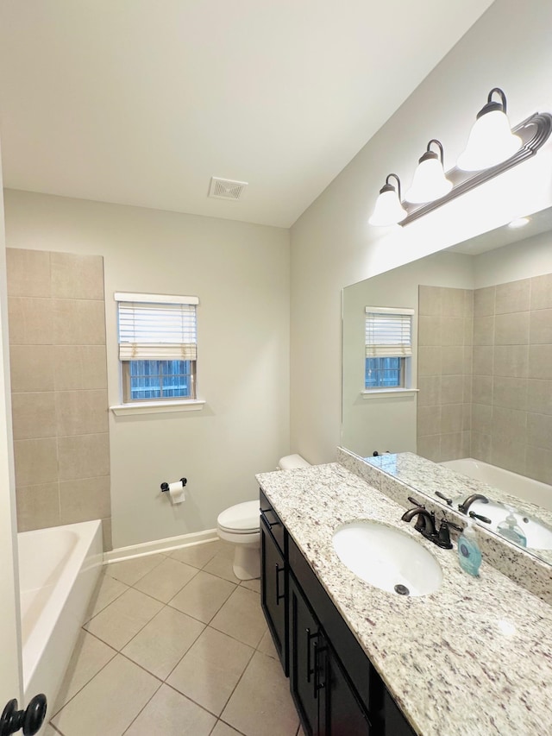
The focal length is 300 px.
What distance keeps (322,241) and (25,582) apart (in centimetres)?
295

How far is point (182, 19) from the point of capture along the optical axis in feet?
3.37

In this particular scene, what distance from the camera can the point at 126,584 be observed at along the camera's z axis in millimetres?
2053

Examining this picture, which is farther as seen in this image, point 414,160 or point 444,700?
point 414,160

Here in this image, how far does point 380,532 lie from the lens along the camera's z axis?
4.00ft

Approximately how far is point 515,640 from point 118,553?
2.48 metres

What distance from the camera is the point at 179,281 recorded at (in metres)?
2.35

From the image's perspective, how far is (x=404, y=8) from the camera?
1.00m

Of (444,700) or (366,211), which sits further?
(366,211)

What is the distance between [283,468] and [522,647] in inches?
68.0

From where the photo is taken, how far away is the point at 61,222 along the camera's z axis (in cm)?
208

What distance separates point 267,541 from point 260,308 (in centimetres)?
175

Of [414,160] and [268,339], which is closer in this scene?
[414,160]

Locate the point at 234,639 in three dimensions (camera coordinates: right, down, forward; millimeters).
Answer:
(-228, 1480, 1632)

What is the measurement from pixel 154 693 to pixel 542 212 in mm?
2430

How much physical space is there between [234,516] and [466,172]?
218 cm

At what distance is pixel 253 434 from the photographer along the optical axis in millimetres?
2619

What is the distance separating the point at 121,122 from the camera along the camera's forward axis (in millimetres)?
1459

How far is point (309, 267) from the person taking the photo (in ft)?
7.53

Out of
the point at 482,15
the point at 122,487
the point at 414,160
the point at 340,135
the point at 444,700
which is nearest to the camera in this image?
the point at 444,700

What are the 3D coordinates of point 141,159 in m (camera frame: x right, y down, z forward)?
(-0.77, -1.20, 1.73)

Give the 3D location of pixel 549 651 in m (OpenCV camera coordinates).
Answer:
(0.63, 0.65, 0.68)

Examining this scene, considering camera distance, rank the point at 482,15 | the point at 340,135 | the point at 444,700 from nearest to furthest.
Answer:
the point at 444,700 → the point at 482,15 → the point at 340,135
